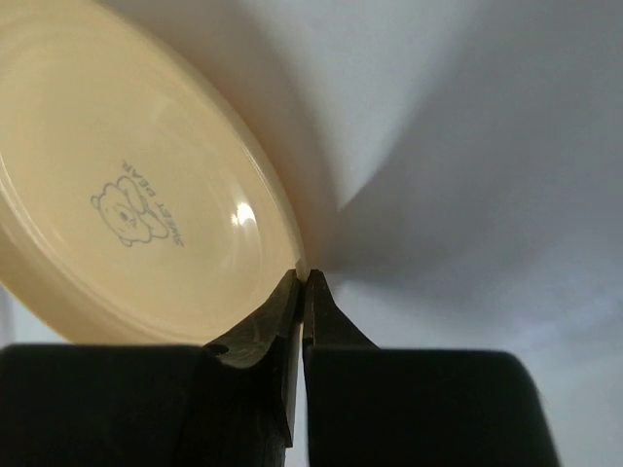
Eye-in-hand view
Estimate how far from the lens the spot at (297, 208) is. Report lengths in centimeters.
14.0 centimeters
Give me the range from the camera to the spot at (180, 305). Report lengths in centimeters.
19.6 centimeters
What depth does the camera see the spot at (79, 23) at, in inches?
5.3 inches
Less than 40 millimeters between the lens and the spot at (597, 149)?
no
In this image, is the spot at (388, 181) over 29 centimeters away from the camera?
no
